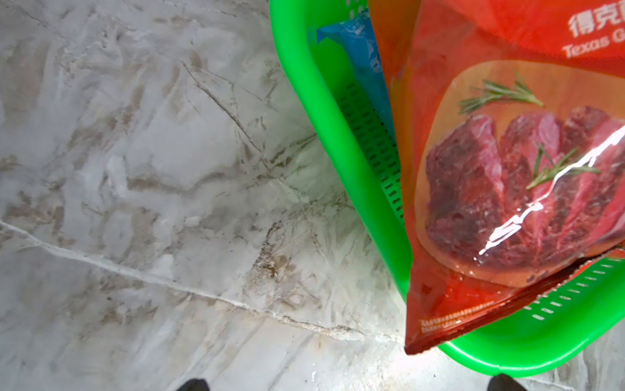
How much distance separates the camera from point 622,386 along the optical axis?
0.224 m

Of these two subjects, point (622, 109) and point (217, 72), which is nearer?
point (622, 109)

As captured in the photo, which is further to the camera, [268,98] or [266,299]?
[268,98]

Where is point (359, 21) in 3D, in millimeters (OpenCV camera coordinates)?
(30, -98, 183)

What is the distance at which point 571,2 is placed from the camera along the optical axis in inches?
3.94

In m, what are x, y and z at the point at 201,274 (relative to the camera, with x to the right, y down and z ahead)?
(-0.083, 0.057, 0.229)

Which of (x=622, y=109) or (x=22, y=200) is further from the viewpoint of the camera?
(x=22, y=200)

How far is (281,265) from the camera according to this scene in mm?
231

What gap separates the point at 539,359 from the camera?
134mm

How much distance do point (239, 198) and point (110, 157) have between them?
0.096 meters

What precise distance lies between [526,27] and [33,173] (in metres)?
0.308

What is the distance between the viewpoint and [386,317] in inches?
8.95

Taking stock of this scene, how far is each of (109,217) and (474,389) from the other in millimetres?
317

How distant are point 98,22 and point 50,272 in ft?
0.580

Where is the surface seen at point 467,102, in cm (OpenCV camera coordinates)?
(5.9, -3.3, 10.7)

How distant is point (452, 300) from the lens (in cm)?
10.5

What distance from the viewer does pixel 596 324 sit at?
0.454 ft

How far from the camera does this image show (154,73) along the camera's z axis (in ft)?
0.823

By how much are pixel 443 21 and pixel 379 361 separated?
21.9 cm

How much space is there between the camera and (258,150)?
0.245 m

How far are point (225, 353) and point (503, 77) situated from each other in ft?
0.773

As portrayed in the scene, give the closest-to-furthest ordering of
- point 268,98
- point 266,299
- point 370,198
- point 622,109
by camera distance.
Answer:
point 622,109
point 370,198
point 266,299
point 268,98

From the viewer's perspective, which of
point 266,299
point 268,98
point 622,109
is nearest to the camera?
point 622,109
